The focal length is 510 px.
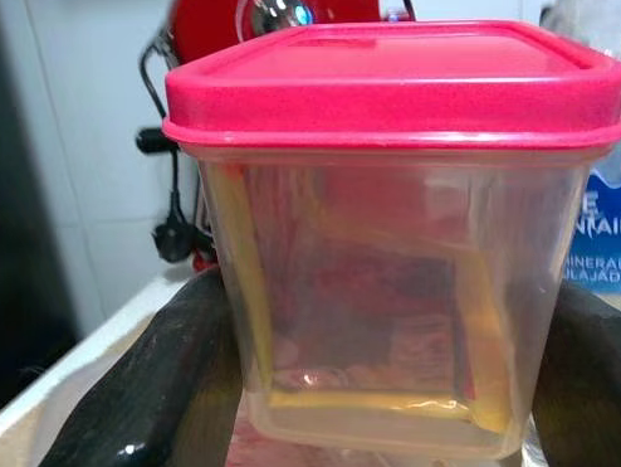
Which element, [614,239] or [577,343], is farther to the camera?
[614,239]

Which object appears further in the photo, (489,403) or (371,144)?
(489,403)

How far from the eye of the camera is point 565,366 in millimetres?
75

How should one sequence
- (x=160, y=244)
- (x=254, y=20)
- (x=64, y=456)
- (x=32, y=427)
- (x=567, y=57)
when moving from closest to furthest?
1. (x=64, y=456)
2. (x=567, y=57)
3. (x=32, y=427)
4. (x=254, y=20)
5. (x=160, y=244)

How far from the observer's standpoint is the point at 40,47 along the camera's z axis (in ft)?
2.092

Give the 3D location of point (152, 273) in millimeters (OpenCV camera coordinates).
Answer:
(-202, 51, 672)

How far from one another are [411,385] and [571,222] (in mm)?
41

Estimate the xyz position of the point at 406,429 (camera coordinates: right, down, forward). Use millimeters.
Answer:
(18, 37, 94)

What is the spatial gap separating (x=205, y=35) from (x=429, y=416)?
1.262 feet

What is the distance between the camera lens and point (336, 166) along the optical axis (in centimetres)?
6.7

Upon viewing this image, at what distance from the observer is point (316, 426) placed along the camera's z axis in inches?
3.77

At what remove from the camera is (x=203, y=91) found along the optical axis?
2.53 inches

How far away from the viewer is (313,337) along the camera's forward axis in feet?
0.284

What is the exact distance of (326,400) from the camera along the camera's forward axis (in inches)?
3.71

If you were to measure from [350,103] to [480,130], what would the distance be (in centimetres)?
1.6

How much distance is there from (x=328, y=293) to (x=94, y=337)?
1.280 ft

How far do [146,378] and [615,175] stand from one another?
137mm

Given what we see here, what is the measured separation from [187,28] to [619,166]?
0.359 m

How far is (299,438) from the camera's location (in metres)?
0.097

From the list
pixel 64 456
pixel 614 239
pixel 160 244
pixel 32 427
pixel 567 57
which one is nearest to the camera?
pixel 64 456

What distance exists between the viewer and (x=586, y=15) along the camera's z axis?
0.148 meters

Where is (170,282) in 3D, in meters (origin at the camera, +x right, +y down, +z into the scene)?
(-0.144, 0.050, 0.539)

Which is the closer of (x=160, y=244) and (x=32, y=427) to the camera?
(x=32, y=427)
